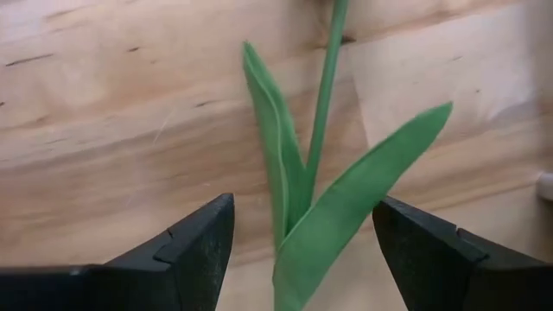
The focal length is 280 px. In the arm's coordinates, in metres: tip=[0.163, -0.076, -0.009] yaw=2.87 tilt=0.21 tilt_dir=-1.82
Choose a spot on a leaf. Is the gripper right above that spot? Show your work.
Leaf: pixel (317, 238)
Where the gripper would land: (309, 203)
Error right in the image ~ 0.001 m
Error up in the image ~ -0.005 m
Image right, in the arm's axes = (cos(yaw), sin(yaw)) = (cos(2.87), sin(2.87)) = (-0.963, 0.268)
Image up, in the arm's axes = (-sin(yaw), cos(yaw)) = (-0.268, -0.963)
Move = error right * image right + error up * image up = 0.001 * (-0.963, 0.268) + (-0.005) * (-0.268, -0.963) = (0.000, 0.005) m
Goal = tip + move = (0.163, -0.076) + (0.000, 0.005) = (0.163, -0.071) m
Length of the move = sqrt(0.000**2 + 0.005**2) = 0.005 m
Lined up (within 0.02 m)? 0.005 < 0.02, so yes
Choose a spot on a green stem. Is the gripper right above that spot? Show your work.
Green stem: pixel (321, 117)
Where the gripper would land: (309, 203)
Error right in the image ~ 0.005 m
Error up in the image ~ 0.034 m
Image right, in the arm's axes = (cos(yaw), sin(yaw)) = (cos(2.87), sin(2.87)) = (-0.963, 0.268)
Image up, in the arm's axes = (-sin(yaw), cos(yaw)) = (-0.268, -0.963)
Move = error right * image right + error up * image up = 0.005 * (-0.963, 0.268) + 0.034 * (-0.268, -0.963) = (-0.014, -0.031) m
Goal = tip + move = (0.163, -0.076) + (-0.014, -0.031) = (0.149, -0.107) m
Length of the move = sqrt((-0.014)**2 + (-0.031)**2) = 0.034 m
Lined up (within 0.02 m)? 0.034 >= 0.02, so no
